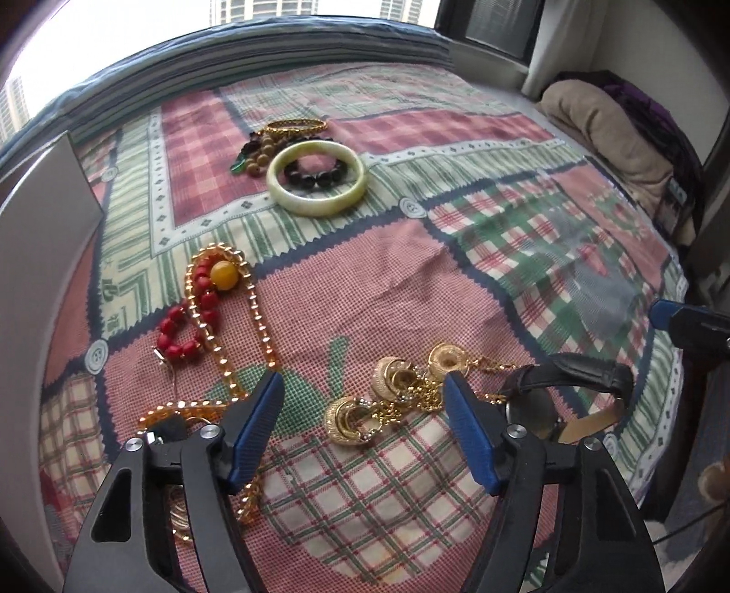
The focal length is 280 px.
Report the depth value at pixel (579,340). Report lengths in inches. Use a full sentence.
Pixel (579,340) sits 6.4 inches from the camera.
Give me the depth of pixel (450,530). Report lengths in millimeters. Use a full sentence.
From where the picture was taken, pixel (450,530) is about 96 millimeters away.
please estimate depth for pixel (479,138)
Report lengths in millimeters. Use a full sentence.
Relative to the camera, pixel (479,138) sits at a depth of 301 millimeters.
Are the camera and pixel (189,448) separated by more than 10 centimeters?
no
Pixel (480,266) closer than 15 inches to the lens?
yes
